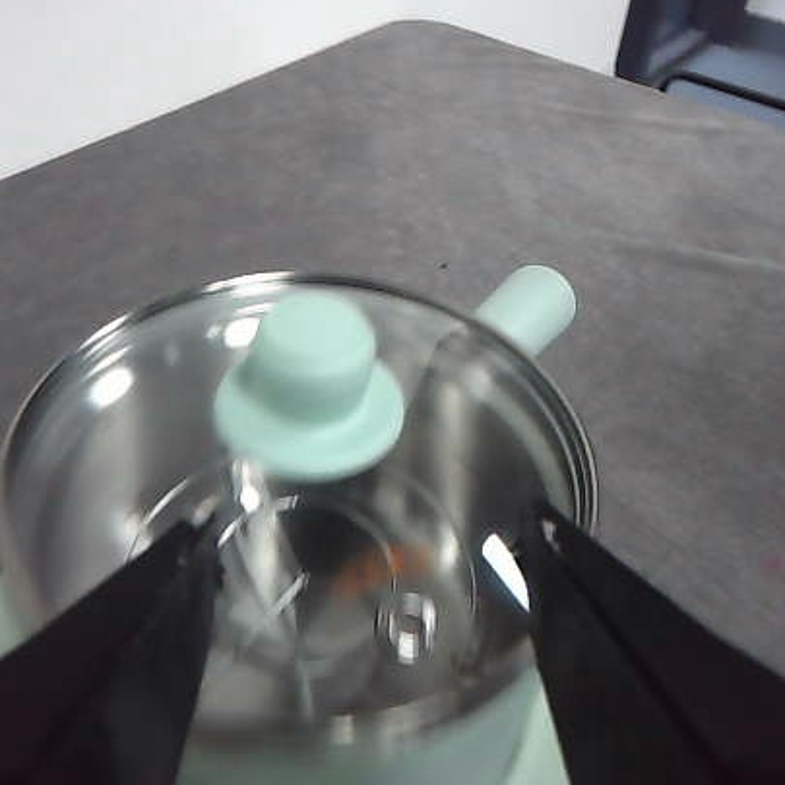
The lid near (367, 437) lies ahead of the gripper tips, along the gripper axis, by 96 millimeters.
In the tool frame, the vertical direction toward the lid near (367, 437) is down.
